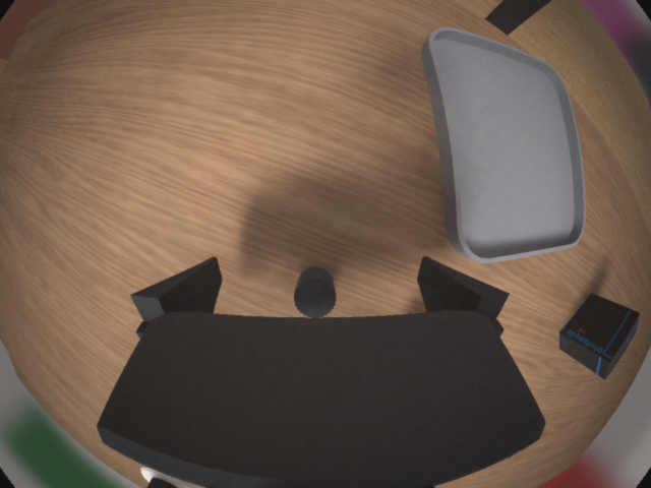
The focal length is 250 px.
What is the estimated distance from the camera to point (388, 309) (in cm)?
13.7

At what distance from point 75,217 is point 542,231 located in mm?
359

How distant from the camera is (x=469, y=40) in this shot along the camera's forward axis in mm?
104

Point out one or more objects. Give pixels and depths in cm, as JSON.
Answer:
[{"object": "cap", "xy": [314, 293], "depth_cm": 11.1}, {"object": "tray", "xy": [504, 148], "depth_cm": 12.2}, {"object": "box", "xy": [582, 328], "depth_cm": 12.8}]

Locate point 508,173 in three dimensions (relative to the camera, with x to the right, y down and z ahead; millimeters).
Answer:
(118, -46, 124)

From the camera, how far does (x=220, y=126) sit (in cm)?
11.9

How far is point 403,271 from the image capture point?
0.440 feet

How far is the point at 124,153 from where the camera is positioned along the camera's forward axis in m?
0.118

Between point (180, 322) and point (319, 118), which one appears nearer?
point (180, 322)

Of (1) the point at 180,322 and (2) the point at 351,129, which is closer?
(1) the point at 180,322

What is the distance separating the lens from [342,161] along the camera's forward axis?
0.409 feet

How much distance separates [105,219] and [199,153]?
91 millimetres

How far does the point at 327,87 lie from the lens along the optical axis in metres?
0.118

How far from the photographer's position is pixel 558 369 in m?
0.158

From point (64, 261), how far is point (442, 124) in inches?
12.01

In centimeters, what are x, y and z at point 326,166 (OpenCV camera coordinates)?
(0.0, -4.1, 12.5)

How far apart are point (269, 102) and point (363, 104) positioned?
53mm
